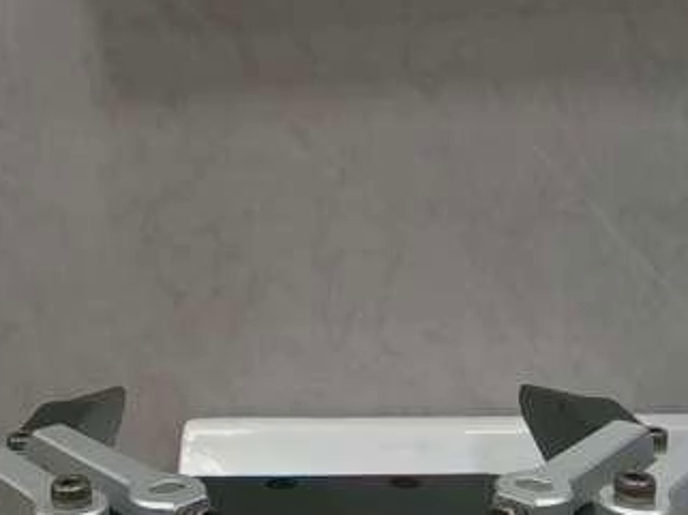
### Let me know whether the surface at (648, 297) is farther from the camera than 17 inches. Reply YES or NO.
YES

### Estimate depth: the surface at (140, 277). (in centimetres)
about 61.3 centimetres

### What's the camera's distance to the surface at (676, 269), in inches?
about 24.6 inches

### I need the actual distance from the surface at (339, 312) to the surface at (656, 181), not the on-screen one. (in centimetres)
about 24.4 centimetres

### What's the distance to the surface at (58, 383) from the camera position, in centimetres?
about 61.0 centimetres

